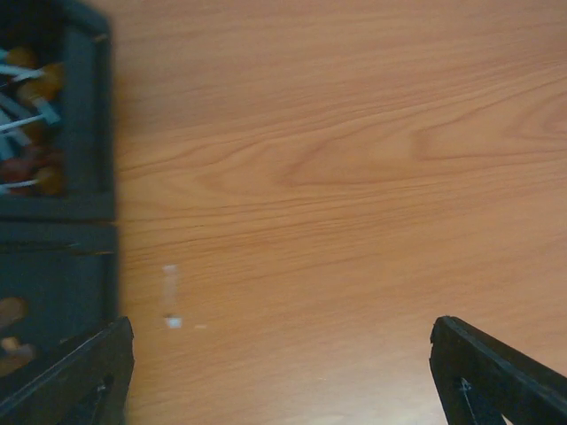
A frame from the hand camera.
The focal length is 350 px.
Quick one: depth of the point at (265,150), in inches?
9.5 inches.
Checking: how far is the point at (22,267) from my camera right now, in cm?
19.7 centimetres.
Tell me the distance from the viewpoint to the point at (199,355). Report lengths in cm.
21.8 centimetres.
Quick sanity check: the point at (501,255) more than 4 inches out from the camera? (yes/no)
Yes.
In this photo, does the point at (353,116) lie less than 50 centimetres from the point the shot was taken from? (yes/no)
Yes.
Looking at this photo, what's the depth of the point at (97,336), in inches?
3.1 inches.
